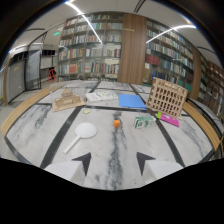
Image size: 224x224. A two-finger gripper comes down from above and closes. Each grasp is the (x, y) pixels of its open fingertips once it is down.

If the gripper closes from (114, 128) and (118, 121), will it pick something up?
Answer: Yes

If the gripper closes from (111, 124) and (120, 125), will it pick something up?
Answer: Yes

